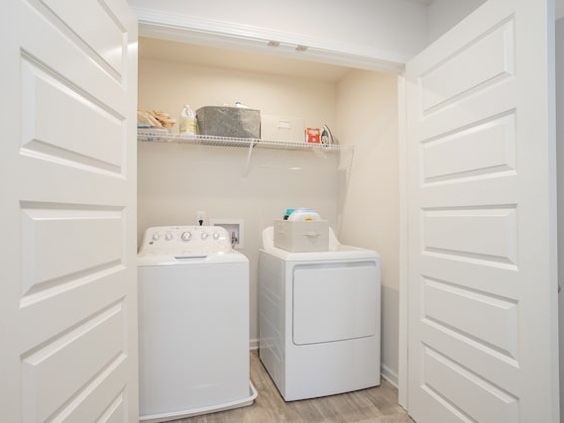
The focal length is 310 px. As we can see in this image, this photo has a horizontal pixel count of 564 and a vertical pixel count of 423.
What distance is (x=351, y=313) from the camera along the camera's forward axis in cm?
199

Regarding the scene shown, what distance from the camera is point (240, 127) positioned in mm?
2279

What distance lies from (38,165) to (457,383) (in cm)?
182

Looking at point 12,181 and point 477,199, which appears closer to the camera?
point 12,181

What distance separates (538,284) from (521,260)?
10 centimetres

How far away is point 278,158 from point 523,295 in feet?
6.47

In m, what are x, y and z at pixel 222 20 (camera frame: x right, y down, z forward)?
(-0.30, -0.96, 1.53)

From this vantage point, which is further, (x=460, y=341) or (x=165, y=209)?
(x=165, y=209)

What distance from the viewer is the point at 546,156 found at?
42.6 inches

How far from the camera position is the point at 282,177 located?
8.96 feet

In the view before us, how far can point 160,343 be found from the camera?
1.62 m

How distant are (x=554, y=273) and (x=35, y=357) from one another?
160cm

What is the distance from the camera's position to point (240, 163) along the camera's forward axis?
2614 millimetres

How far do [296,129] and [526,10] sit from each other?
1.57 meters

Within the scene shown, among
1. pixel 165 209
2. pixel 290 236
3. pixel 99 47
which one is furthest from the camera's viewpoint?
pixel 165 209

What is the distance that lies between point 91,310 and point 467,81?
1.74 m

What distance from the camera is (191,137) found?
2.15 metres

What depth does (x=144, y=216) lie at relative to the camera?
7.81ft

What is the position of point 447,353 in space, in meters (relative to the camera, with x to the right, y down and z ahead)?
(0.79, 0.67, 1.49)

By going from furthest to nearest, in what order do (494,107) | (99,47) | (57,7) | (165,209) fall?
(165,209)
(494,107)
(99,47)
(57,7)

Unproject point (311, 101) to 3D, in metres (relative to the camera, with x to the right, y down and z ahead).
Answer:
(0.27, -1.02, 2.84)

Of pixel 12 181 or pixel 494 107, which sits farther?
pixel 494 107

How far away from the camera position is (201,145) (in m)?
2.50
